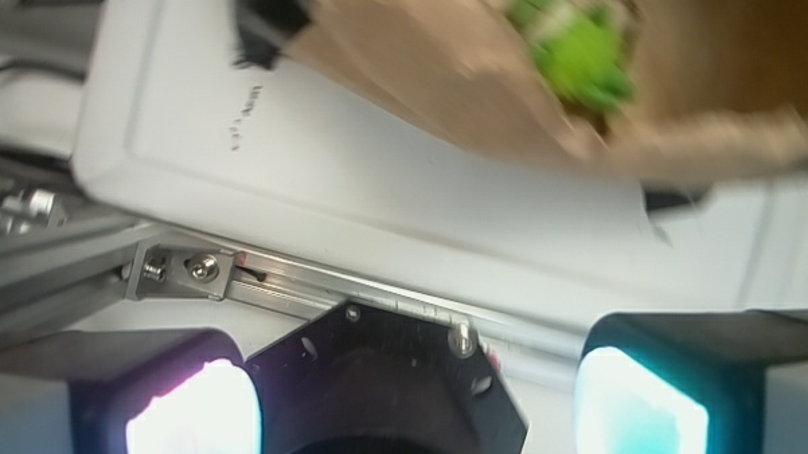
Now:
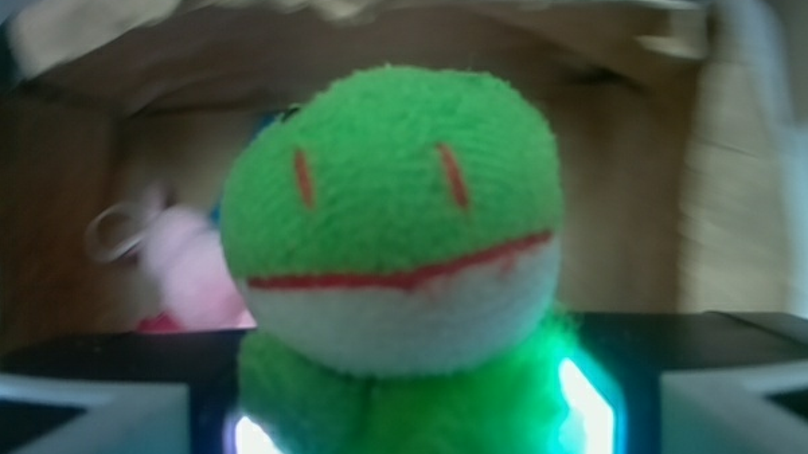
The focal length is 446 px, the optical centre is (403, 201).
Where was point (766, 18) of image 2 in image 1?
out of view
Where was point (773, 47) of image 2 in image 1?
out of view
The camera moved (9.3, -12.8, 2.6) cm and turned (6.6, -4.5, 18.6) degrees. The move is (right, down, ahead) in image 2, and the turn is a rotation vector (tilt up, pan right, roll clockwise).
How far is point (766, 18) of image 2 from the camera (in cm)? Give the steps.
Match in image 1: out of view, so can't triangulate
Estimated depth ≈ 23.2 cm
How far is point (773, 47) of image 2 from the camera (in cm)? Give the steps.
Match in image 1: out of view, so can't triangulate
Estimated depth ≈ 22.9 cm
